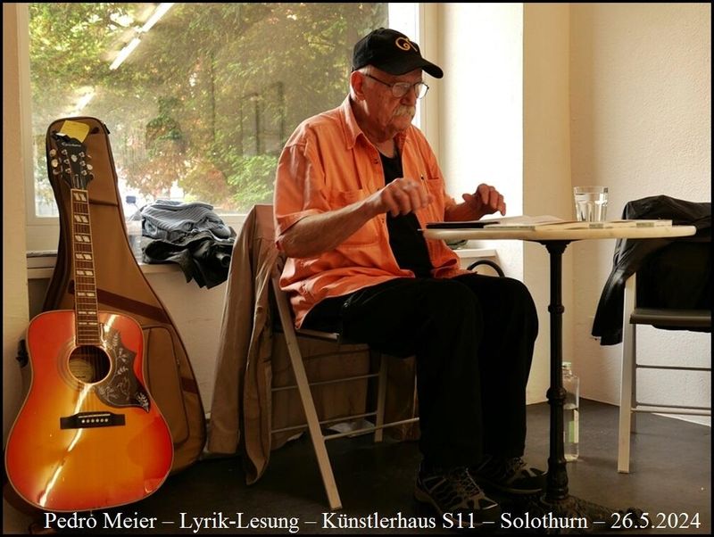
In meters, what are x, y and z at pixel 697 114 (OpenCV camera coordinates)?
(1.11, -0.50, 2.46)

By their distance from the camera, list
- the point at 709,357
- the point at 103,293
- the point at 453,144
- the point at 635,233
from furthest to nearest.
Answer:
the point at 453,144 > the point at 709,357 > the point at 103,293 > the point at 635,233

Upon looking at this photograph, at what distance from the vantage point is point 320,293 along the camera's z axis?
1837mm

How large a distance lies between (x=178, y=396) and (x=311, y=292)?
534 mm

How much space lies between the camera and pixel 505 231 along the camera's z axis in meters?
1.47

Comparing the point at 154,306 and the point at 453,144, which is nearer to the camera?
the point at 154,306

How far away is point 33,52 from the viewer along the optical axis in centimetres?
230

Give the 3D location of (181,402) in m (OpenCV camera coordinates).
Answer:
(-0.48, 0.37, 2.09)

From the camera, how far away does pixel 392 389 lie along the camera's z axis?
93.7 inches

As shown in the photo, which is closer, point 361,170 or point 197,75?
point 361,170

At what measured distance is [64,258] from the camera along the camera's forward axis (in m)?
1.90

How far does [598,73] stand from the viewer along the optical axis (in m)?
2.79

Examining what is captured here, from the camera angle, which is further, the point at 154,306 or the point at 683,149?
the point at 683,149

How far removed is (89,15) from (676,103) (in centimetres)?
193

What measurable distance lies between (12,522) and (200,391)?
2.47 feet

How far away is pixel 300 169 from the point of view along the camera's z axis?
1909mm

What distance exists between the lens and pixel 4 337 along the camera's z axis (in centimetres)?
176

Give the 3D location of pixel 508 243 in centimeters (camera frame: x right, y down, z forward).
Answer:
(57, -10, 286)

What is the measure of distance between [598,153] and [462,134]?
1.77 ft

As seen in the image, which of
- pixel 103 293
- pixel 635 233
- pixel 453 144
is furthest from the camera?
pixel 453 144

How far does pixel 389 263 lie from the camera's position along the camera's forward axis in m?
1.93

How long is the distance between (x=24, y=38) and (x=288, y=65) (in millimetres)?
930

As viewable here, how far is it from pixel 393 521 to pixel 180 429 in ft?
2.20
